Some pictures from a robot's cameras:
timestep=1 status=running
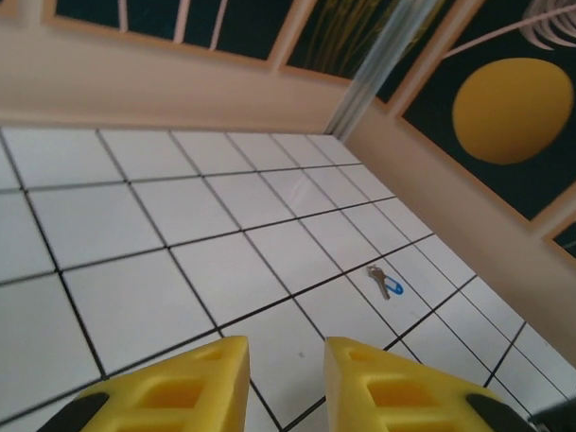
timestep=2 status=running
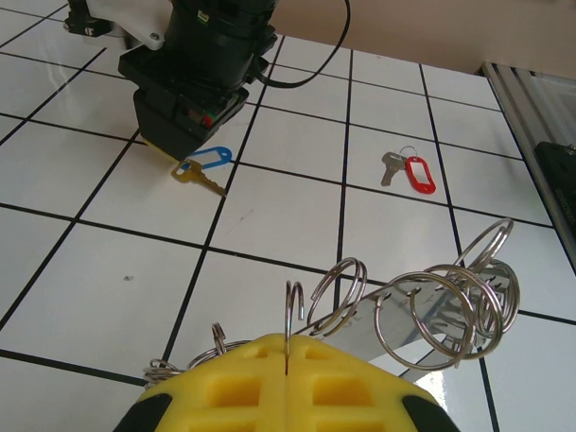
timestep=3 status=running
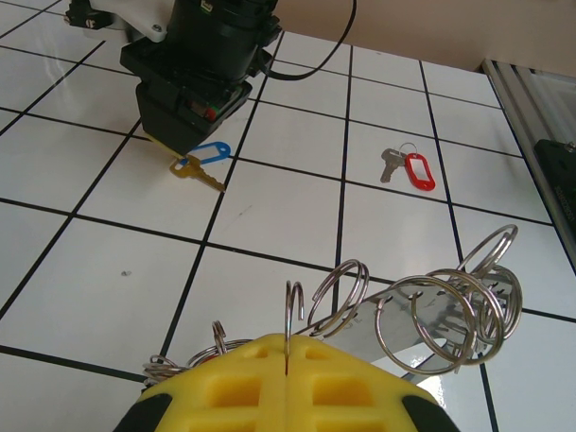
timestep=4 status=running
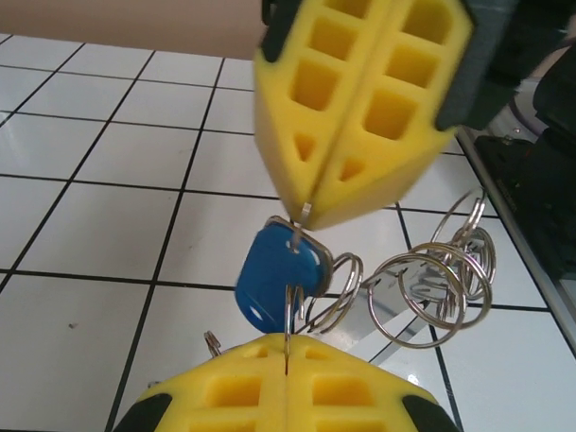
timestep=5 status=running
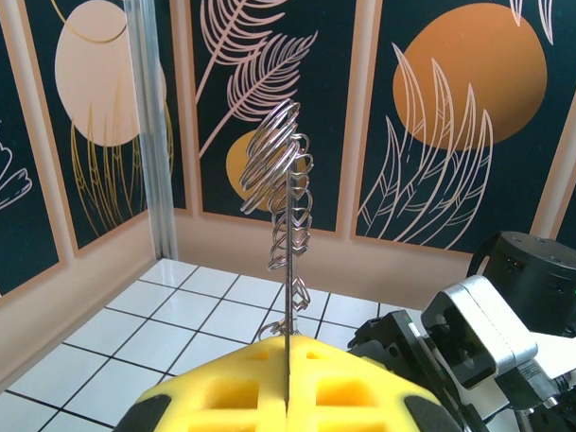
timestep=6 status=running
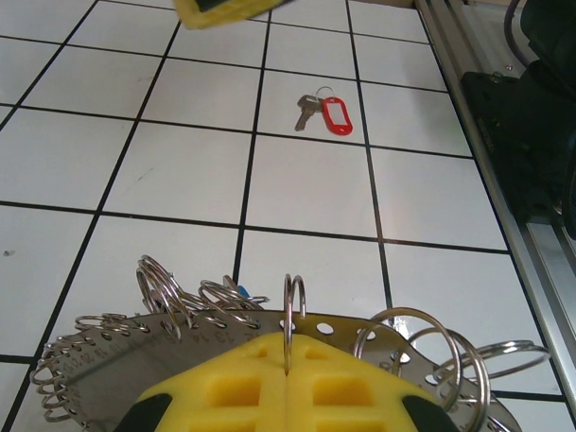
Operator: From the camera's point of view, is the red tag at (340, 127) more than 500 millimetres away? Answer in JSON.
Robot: {"estimate": false}
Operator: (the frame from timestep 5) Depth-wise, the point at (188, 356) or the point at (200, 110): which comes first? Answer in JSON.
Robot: {"estimate": "point at (188, 356)"}
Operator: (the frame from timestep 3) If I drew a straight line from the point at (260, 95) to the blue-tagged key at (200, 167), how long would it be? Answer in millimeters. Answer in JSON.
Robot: {"estimate_mm": 137}
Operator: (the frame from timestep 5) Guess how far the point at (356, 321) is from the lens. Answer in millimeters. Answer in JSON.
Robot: {"estimate_mm": 695}
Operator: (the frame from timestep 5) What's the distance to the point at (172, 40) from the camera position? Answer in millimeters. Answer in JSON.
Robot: {"estimate_mm": 731}
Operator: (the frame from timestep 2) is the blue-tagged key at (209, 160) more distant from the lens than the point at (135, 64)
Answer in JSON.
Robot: {"estimate": true}
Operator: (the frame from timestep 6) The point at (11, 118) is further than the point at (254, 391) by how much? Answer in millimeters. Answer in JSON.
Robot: {"estimate_mm": 227}
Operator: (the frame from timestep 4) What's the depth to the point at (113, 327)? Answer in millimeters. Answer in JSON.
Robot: {"estimate_mm": 240}
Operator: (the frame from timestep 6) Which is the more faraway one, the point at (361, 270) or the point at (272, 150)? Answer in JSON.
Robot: {"estimate": "point at (272, 150)"}
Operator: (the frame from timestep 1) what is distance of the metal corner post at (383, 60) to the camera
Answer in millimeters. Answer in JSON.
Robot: {"estimate_mm": 758}
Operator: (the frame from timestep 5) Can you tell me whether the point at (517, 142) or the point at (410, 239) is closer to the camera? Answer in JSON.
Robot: {"estimate": "point at (517, 142)"}
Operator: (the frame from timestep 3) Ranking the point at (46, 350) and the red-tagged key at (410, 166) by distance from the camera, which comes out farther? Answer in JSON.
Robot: {"estimate": "red-tagged key at (410, 166)"}
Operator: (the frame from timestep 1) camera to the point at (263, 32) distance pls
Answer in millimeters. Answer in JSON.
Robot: {"estimate_mm": 560}
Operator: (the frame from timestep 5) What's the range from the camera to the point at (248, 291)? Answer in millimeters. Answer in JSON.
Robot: {"estimate_mm": 768}
